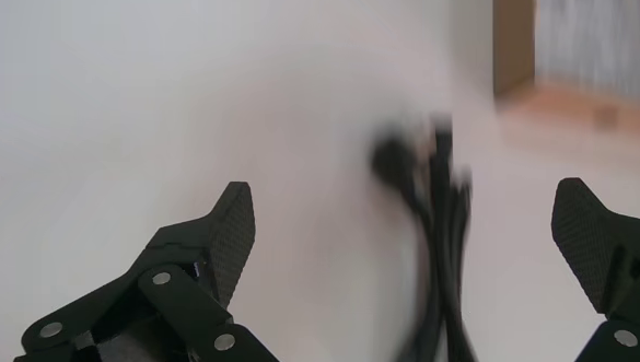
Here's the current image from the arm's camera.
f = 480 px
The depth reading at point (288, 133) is 30 centimetres.
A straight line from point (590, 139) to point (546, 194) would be 8 centimetres long.
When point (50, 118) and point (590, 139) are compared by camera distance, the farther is point (590, 139).
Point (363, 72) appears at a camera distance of 33 centimetres.
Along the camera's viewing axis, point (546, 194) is 36 centimetres out.
